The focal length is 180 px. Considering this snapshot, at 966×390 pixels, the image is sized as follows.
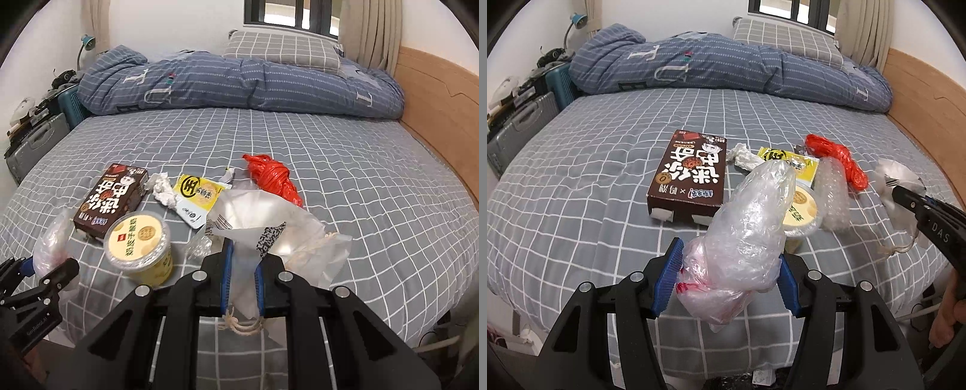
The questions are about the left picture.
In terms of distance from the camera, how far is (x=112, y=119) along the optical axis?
0.698m

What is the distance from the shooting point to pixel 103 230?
210 mm

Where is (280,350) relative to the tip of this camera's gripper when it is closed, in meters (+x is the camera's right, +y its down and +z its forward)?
(0.039, 0.135, 0.019)

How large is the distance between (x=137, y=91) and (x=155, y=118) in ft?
0.680

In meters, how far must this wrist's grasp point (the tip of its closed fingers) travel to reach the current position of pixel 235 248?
0.025

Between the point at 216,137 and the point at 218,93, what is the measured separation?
28.9 centimetres

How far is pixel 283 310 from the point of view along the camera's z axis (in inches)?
2.43

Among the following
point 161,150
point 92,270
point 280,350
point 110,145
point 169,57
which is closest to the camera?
point 280,350

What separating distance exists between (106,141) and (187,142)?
35.4 centimetres

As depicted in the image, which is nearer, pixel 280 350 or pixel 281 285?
pixel 281 285

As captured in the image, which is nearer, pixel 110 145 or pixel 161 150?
pixel 161 150

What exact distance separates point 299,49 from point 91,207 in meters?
1.033

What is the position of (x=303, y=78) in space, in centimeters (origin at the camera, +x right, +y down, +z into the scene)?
(25.0, -49.0, 63.1)

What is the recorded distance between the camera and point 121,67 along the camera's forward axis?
2.216ft

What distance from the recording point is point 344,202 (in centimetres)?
32.9

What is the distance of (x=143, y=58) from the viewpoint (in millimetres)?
800

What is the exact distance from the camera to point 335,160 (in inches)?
17.39

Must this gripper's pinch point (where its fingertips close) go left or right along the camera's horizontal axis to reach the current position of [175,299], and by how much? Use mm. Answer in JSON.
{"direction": "left", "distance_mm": 27}

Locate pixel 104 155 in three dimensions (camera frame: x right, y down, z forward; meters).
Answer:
(-0.438, -0.126, 0.445)

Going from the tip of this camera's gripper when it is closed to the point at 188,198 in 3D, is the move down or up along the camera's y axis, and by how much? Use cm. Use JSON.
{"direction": "up", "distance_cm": 3.1}

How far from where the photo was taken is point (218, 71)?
61.6 centimetres

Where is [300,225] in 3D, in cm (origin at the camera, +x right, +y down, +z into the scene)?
(4.0, 2.0, 12.4)

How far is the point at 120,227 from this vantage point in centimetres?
19.2

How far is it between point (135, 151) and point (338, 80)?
0.870 m

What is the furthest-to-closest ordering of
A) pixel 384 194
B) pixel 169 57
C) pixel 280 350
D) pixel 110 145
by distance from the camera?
pixel 169 57
pixel 110 145
pixel 384 194
pixel 280 350

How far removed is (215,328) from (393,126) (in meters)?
1.229

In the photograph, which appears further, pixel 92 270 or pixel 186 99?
pixel 186 99
